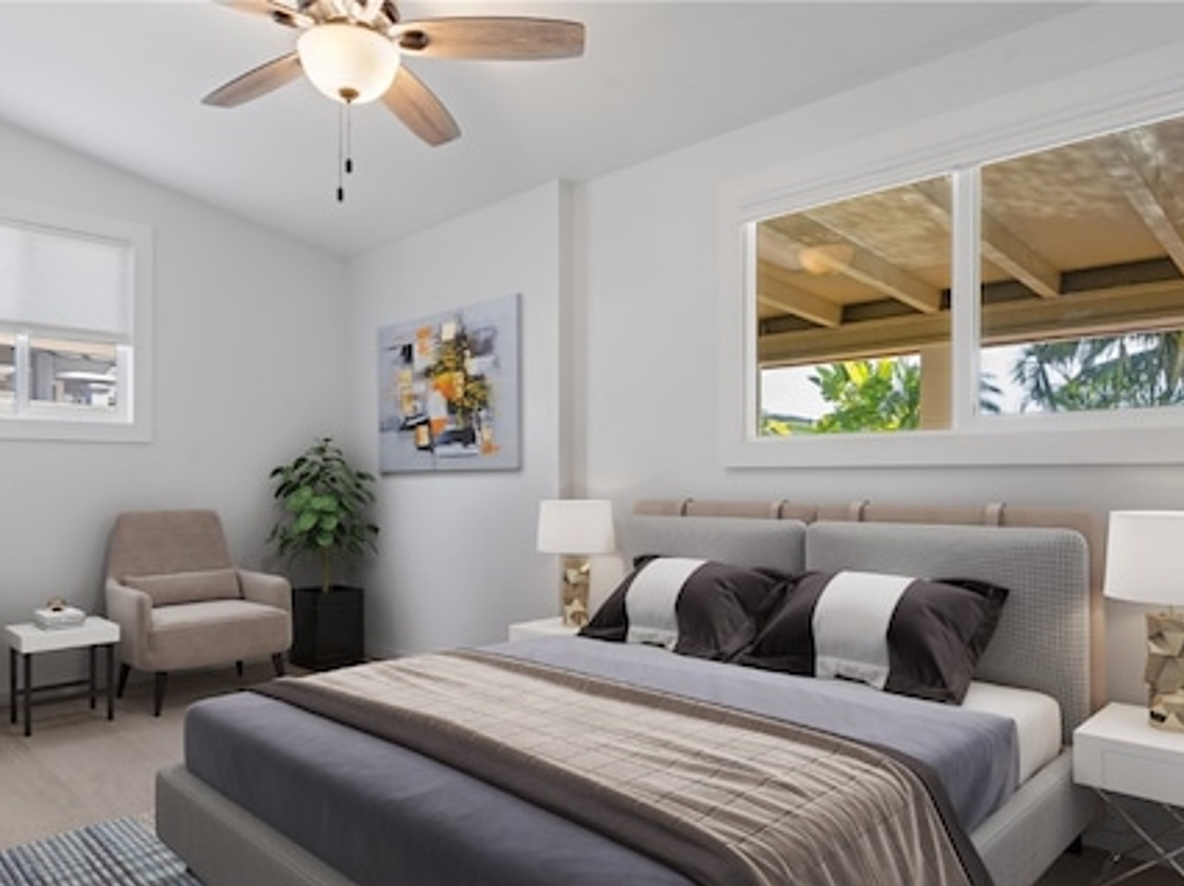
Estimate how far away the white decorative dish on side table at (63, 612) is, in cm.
421.1
